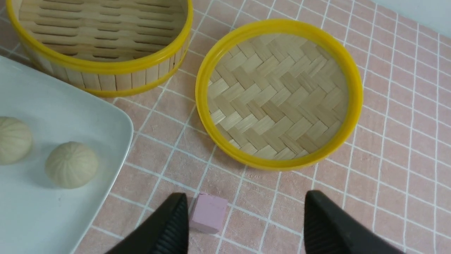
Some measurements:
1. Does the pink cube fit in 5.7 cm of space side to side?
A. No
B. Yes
B.
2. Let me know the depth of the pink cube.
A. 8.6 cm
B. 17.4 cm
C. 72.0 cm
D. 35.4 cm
D.
